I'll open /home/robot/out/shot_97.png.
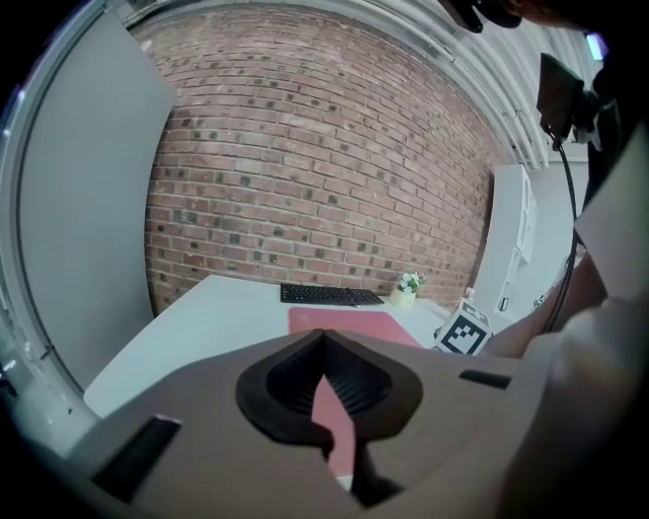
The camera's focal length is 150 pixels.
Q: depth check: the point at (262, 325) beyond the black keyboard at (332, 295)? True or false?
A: False.
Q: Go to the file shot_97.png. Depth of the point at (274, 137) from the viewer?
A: 0.495 m.
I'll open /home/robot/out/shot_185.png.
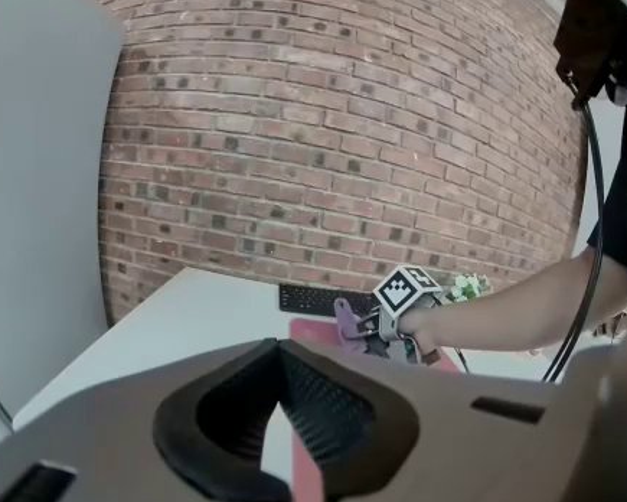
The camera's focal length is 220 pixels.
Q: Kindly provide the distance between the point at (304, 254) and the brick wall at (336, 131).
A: 0.375 m.
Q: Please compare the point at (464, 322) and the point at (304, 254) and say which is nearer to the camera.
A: The point at (464, 322).
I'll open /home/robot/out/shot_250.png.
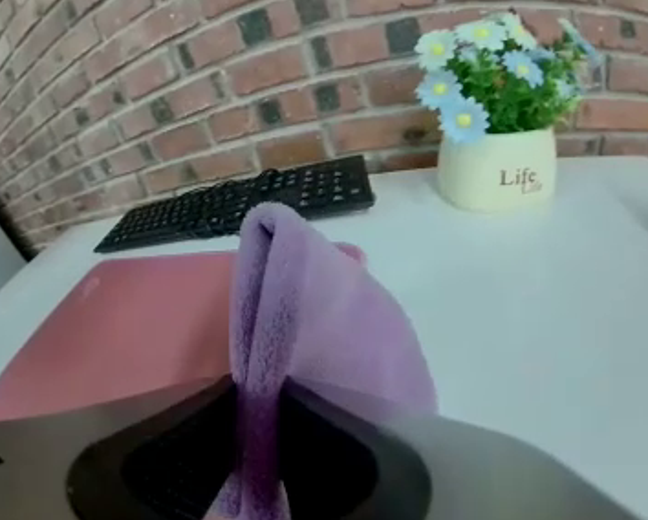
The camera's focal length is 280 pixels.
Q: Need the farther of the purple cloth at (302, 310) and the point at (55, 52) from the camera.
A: The point at (55, 52).
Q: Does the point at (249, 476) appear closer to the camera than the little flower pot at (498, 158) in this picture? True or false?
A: True.
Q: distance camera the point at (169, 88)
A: 0.331 m.
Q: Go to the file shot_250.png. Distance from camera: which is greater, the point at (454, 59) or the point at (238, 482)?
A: The point at (454, 59).
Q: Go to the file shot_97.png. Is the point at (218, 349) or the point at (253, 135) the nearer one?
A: The point at (218, 349).
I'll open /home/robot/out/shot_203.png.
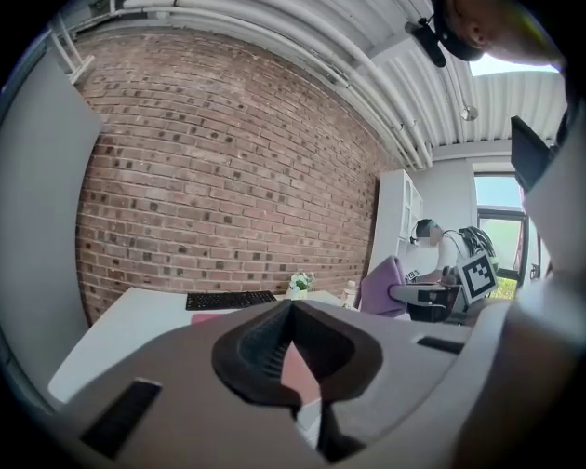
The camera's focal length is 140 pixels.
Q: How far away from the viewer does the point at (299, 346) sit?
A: 0.094 m.
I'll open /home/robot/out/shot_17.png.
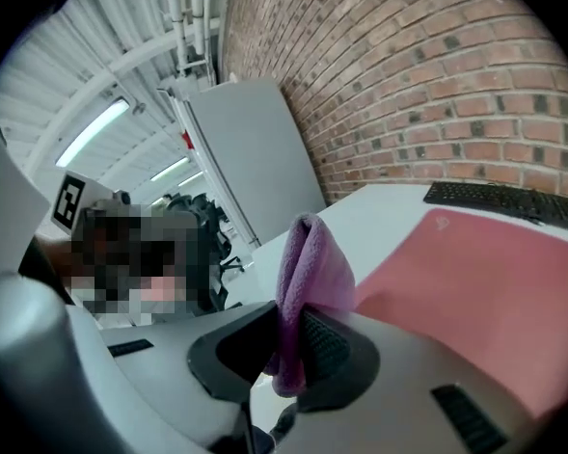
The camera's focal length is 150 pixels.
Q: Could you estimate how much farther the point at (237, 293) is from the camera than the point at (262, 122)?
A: 0.926 m.
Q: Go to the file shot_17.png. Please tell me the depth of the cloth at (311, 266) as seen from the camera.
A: 0.099 m.
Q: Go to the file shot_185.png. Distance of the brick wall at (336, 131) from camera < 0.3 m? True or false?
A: False.
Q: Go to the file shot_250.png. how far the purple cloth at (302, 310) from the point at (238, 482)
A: 0.076 m.
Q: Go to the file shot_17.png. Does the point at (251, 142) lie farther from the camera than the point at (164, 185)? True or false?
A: False.
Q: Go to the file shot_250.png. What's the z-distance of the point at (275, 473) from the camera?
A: 0.095 m.
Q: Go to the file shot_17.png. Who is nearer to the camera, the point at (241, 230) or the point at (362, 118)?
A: The point at (362, 118).
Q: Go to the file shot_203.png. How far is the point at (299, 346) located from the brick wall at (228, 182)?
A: 0.721 m.
